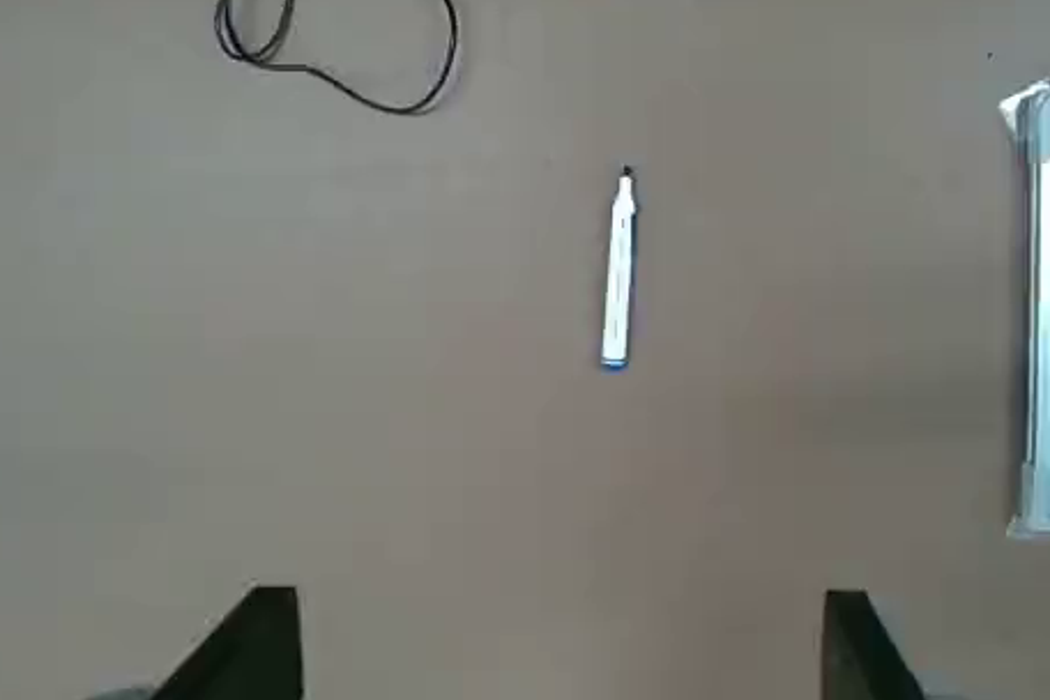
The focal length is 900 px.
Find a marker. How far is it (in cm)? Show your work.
Location: (618, 270)
Edge pixels: (612, 371), (629, 169)
Apparent span = √((629 − 612)² + (371 − 169)²) = 203 px
Physical span ≈ 13.7 cm
Distance from the camera = focal length × physical span / apparent span = 900 × 13.7 / 203 = 60.7 cm
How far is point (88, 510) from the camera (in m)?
0.65
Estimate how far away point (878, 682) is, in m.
0.11
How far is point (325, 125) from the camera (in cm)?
60.8
